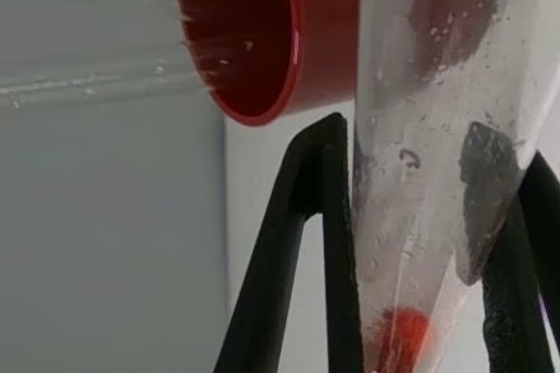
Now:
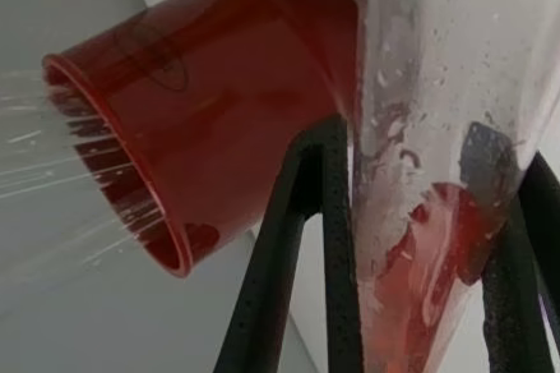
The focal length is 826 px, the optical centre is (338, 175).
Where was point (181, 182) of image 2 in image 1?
[323, 26]
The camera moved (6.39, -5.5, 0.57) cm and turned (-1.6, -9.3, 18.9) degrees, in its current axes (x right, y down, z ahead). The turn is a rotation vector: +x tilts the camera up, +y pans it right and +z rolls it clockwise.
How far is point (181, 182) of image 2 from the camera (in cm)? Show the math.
Match in image 1: (323, 26)
Lens distortion: small
Without the rotation = (323, 26) rotated by (1.6, 9.3, -18.9) degrees = (404, -7)
Disparity in x = 404 - 181 = 223 px
Pixels from centre = 404 - 338 = 66 px
Depth = (focal length * move right - pixels from centre * move ahead) / disparity = (826 * 6.39 - 66 * 0.57) / 223 = (5278.14 - 37.62) / 223 = 5240.52 / 223 = 23.5 cm
